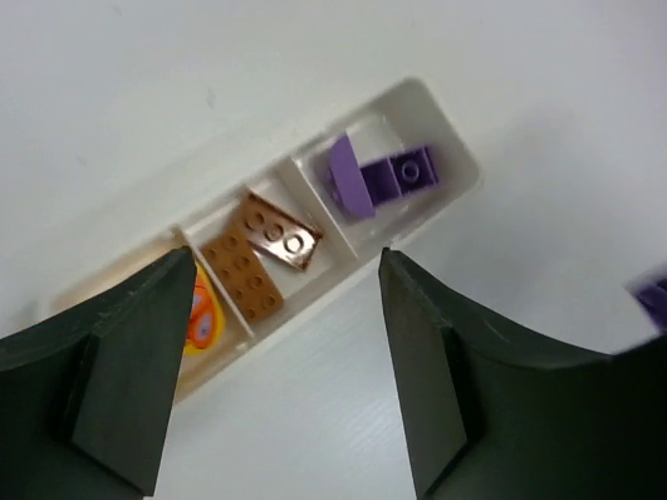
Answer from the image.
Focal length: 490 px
### Not the length, the width: how wide is the orange studded plastic brick at (275, 235) (centimetres)?
3.3

### how long is the thing, the orange studded plastic brick at (275, 235)
Report lengths in centimetres.
6.1

### What distance separates the orange studded plastic brick at (275, 235) from the camera (centimetres)?
35.3

### What's the camera depth reading for the purple lego at (359, 189) (centimetres)?
34.9

